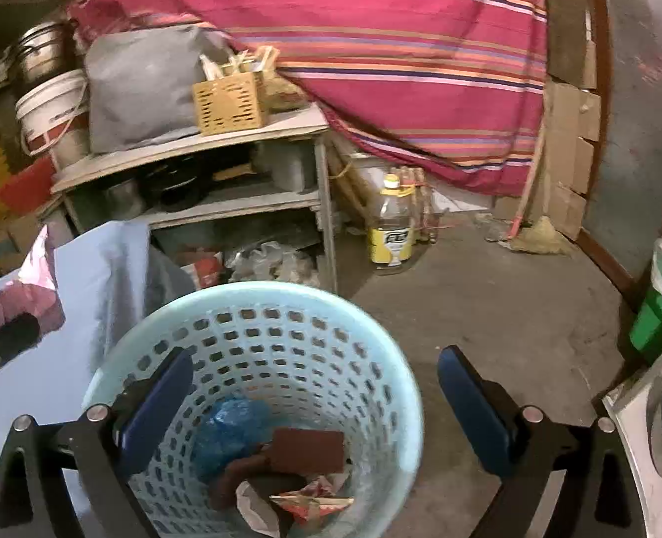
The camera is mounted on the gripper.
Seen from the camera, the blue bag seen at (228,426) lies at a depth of 11.1 in.
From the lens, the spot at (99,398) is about 6.9 in away.
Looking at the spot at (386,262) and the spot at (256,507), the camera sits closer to the spot at (256,507).
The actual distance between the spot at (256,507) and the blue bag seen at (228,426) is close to 3.8 in.
